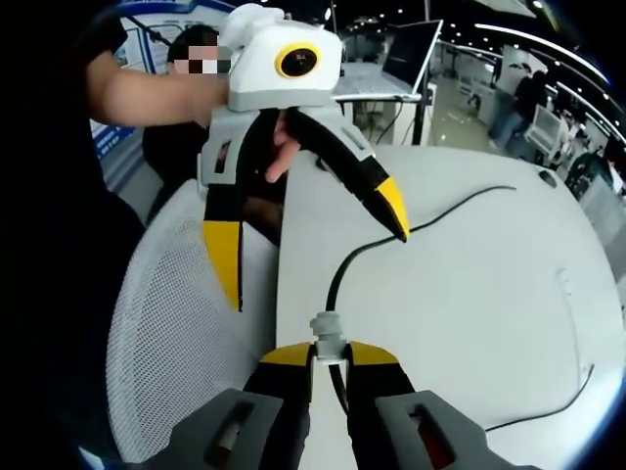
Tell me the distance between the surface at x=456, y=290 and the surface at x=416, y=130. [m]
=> 0.583
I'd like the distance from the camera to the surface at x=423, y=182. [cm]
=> 39.7
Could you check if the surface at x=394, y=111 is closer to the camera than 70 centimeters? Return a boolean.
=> false
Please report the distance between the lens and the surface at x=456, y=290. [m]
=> 0.253
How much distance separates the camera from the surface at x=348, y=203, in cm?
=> 37.5
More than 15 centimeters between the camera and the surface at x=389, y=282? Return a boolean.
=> true
